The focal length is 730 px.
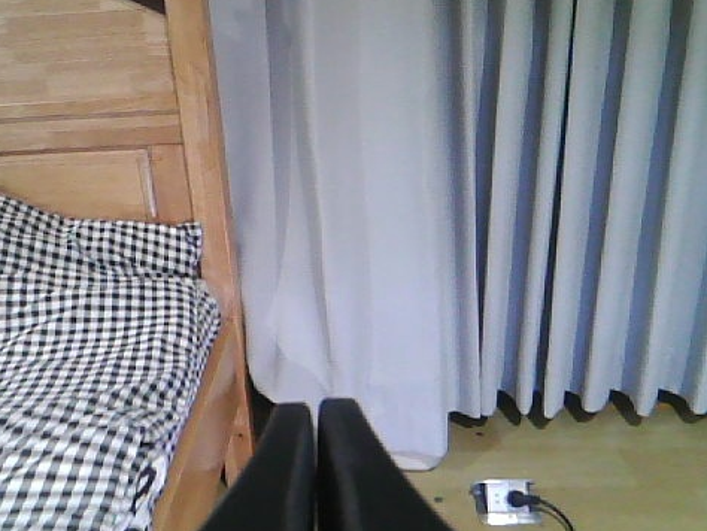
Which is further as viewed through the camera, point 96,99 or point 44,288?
point 96,99

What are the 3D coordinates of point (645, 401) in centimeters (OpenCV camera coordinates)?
(64.1, 30.2, 168.8)

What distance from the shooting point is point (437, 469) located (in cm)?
157.6

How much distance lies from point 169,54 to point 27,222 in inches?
14.66

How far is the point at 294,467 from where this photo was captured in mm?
94

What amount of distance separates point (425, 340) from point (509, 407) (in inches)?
16.81

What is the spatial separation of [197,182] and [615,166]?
814 mm

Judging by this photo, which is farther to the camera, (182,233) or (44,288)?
(182,233)

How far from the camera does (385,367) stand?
1.470m

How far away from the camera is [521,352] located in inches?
64.79

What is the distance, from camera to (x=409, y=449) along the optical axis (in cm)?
151.4

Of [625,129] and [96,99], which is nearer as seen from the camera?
[96,99]

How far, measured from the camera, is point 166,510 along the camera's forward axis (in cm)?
89.1

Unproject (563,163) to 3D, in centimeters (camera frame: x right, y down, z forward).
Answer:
(41.1, -20.1, 149.0)

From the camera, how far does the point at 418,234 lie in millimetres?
1413

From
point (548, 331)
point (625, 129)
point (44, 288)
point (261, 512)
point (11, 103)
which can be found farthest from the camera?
point (548, 331)

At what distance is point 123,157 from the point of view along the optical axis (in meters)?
1.274

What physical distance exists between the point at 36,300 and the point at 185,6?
1.700ft

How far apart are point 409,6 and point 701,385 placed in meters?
1.036

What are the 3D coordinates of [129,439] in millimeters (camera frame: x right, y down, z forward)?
(-247, 192, 807)

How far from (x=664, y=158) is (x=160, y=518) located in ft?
3.868

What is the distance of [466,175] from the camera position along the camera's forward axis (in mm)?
1473

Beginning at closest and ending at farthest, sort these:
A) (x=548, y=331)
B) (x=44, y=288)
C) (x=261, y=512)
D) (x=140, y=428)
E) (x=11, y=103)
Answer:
(x=261, y=512), (x=140, y=428), (x=44, y=288), (x=11, y=103), (x=548, y=331)
